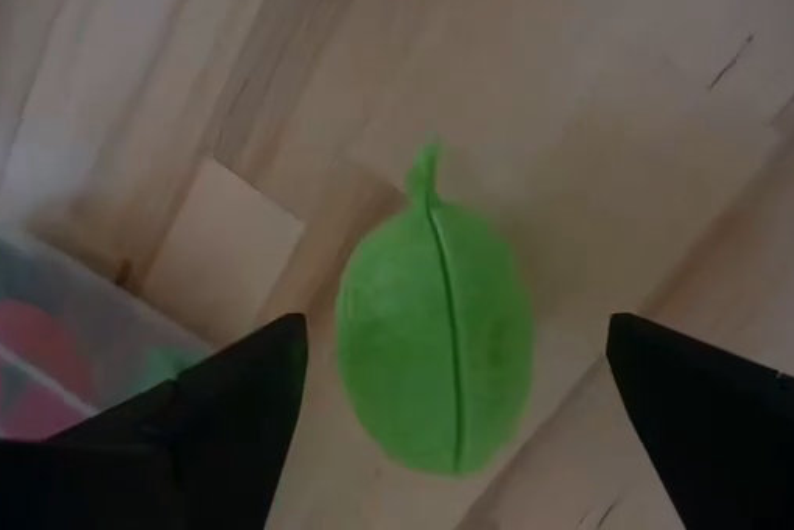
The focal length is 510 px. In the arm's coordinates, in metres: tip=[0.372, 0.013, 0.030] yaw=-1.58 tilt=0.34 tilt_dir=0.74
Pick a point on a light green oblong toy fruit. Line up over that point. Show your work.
Light green oblong toy fruit: at (436, 351)
Where the gripper would land: (467, 335)
Gap right in the picture ≈ -0.007 m
Gap up in the picture ≈ -0.004 m
Picture right, in the arm's axes = (cos(yaw), sin(yaw)) = (cos(-1.58), sin(-1.58)) = (-0.009, -1.000)
Picture up, in the arm's axes = (-sin(yaw), cos(yaw)) = (1.000, -0.009)
Move = gap right * picture right + gap up * picture up = -0.007 * (-0.009, -1.000) + (-0.004) * (1.000, -0.009) = (-0.004, 0.007) m
Target = tip + move = (0.372, 0.013) + (-0.004, 0.007) = (0.368, 0.020) m
Distance to move = sqrt((-0.004)^2 + 0.007^2) = 0.008 m
Lined up before moving (within 0.02 m)? 0.008 < 0.02, so yes
